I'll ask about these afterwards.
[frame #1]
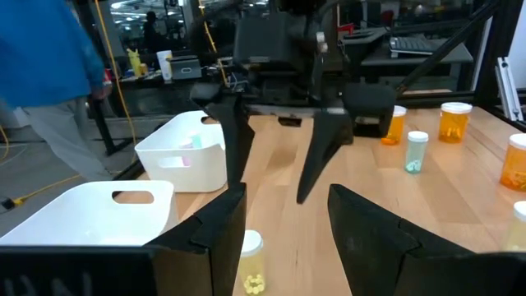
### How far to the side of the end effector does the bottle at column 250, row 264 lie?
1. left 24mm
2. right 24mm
1

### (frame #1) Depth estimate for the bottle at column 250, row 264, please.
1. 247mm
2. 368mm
1

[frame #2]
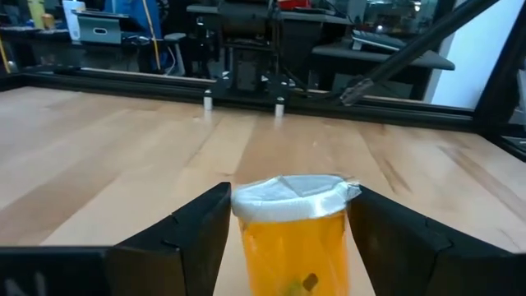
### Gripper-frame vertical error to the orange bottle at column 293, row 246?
Down 8mm

